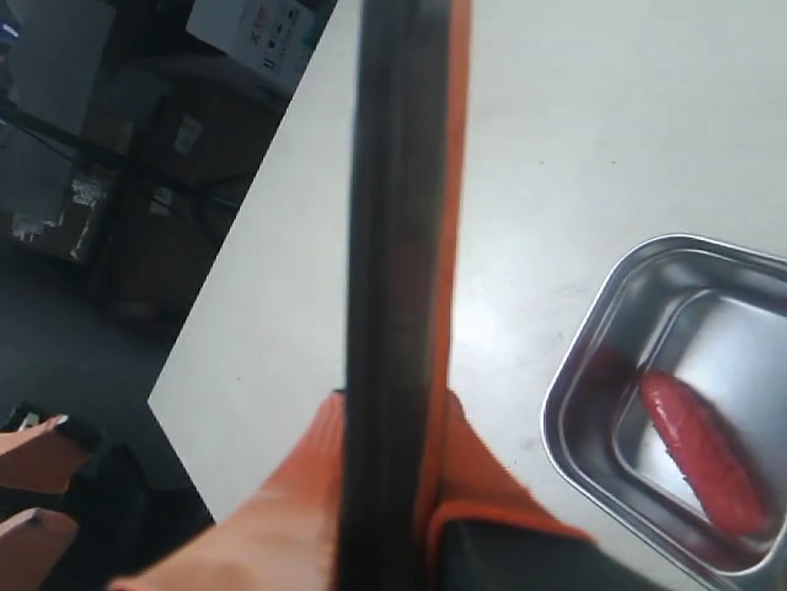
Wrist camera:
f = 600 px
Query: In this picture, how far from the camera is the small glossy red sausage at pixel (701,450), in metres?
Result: 0.322
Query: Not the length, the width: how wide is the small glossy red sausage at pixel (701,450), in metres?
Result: 0.029
